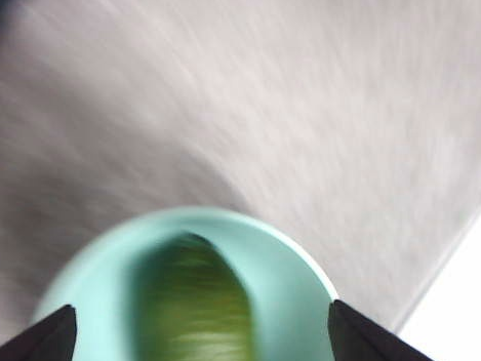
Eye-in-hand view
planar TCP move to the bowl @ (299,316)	Right: 0.040m; down: 0.044m.
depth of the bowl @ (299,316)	0.199m.
